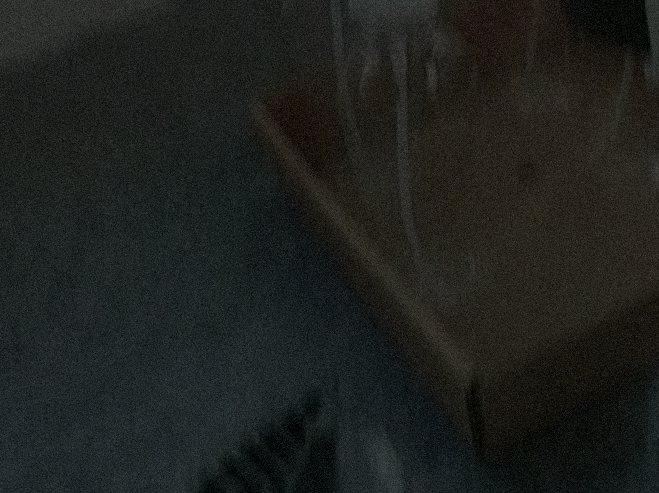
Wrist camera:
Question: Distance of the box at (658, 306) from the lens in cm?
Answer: 23.3 cm

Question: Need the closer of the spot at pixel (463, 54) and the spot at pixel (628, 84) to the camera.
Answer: The spot at pixel (463, 54)

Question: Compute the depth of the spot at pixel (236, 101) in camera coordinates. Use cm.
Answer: 38.4 cm

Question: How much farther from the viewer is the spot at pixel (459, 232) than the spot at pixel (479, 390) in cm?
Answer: 8.9 cm

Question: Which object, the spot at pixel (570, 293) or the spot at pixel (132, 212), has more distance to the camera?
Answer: The spot at pixel (132, 212)

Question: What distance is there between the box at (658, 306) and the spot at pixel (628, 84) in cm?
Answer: 13.0 cm

